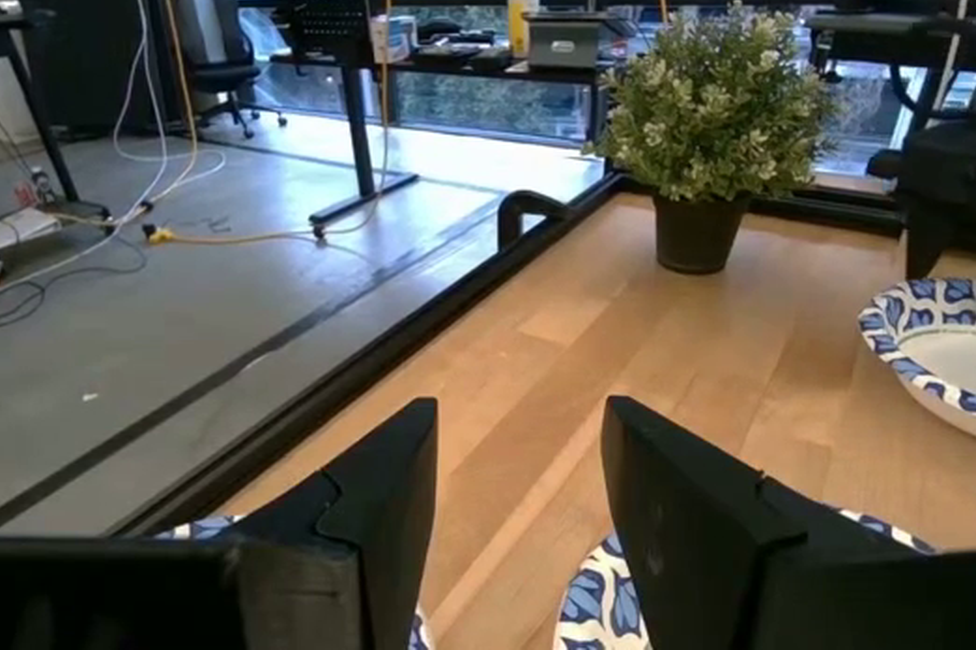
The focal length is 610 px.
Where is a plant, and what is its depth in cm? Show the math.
Pixel: (711, 135)
Edge pixels: (703, 19), (723, 199)
Apparent span = sqrt((723 - 703)^2 + (199 - 19)^2) = 181 px
True span ≈ 14.9 cm
Depth = focal length * true span / apparent span = 610 * 14.9 / 181 = 50.2 cm
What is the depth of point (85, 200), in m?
3.260
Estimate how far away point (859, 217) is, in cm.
63.1
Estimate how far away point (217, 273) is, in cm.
256.0
